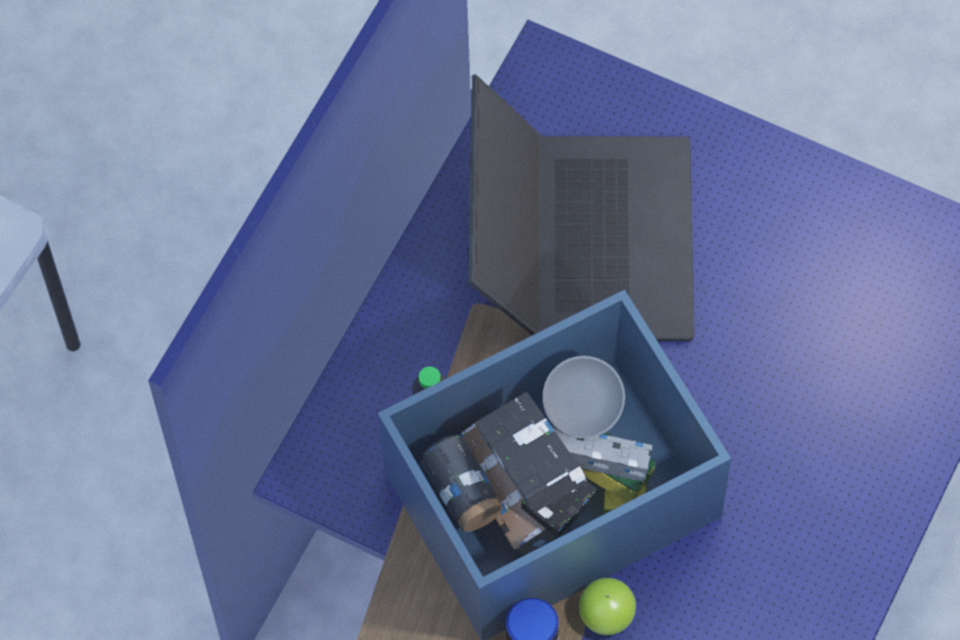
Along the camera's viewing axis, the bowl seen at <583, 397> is 4.32 m out.
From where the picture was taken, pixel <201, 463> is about 4.53 m away.
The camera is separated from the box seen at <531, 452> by 4.20 m.
